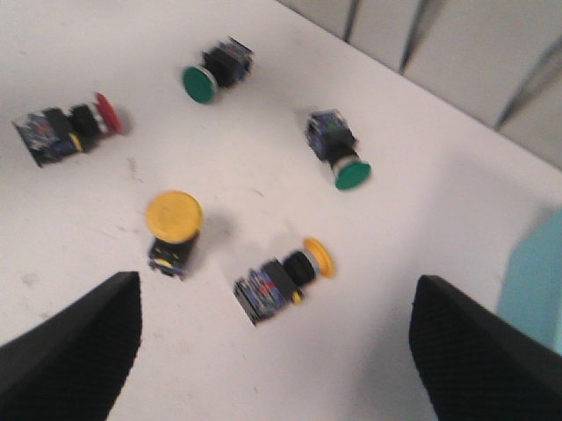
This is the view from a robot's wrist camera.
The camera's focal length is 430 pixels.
> Edge to edge, how wide is the yellow cap seen at (174, 214)?
1.4 inches
> distance the green button seen at (199, 83) and the yellow cap seen at (174, 214)
7.5 inches
